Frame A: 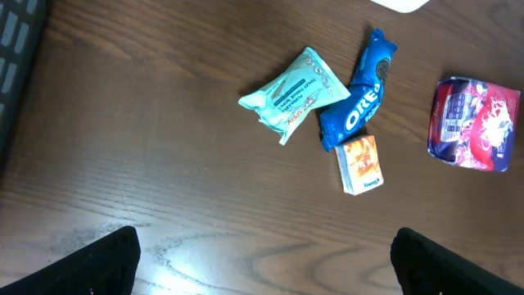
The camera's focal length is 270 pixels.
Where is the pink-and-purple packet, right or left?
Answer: right
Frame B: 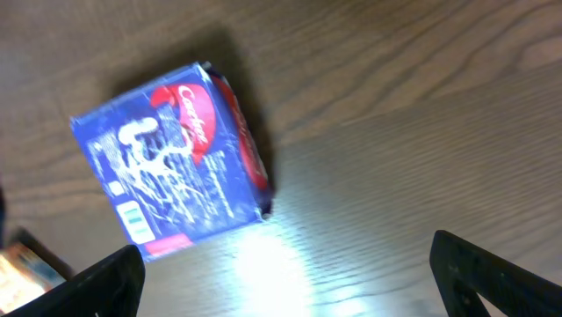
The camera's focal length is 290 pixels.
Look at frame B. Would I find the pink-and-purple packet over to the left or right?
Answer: left
